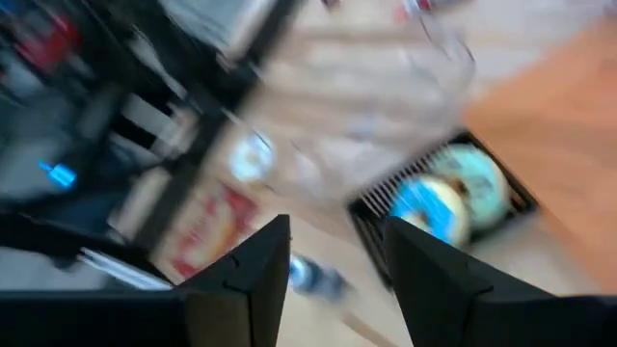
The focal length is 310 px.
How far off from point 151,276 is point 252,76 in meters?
0.411

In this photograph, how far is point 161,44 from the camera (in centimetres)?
51.0

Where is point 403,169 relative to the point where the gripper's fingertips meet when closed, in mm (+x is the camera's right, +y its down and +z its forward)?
(93, -25, 237)

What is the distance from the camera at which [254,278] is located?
2.53 inches

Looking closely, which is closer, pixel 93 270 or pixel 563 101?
pixel 563 101

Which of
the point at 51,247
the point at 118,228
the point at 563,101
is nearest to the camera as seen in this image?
the point at 563,101

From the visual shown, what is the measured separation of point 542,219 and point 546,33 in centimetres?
24.2

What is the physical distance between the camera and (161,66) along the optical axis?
1.805 ft

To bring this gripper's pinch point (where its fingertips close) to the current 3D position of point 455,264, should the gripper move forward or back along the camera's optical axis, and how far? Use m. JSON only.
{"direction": "back", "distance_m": 0.040}

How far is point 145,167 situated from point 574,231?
0.577 metres

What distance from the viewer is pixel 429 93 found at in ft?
1.419

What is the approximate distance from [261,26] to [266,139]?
0.985 ft

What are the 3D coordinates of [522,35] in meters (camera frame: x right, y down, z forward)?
(0.275, -0.182, 0.401)

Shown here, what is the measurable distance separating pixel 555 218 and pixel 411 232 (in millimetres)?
306

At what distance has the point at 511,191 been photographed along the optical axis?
28.6 centimetres

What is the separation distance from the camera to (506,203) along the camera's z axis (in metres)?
0.285

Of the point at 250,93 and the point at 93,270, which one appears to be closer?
the point at 93,270

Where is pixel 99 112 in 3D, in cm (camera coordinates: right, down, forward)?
(-54.8, -16.5, 81.2)

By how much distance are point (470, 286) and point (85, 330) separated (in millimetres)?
62

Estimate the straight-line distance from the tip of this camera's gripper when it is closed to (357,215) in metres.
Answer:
0.252

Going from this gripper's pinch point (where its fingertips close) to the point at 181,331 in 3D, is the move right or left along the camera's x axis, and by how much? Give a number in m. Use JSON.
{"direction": "left", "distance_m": 0.025}

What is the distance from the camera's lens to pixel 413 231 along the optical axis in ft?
0.295

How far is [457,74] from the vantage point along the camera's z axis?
16.65 inches

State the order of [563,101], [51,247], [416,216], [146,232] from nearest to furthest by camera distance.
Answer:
[416,216], [563,101], [51,247], [146,232]

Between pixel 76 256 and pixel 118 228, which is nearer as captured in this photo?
pixel 76 256

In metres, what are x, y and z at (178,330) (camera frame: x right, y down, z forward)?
(-0.015, 0.018, 0.036)

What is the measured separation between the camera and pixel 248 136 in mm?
582
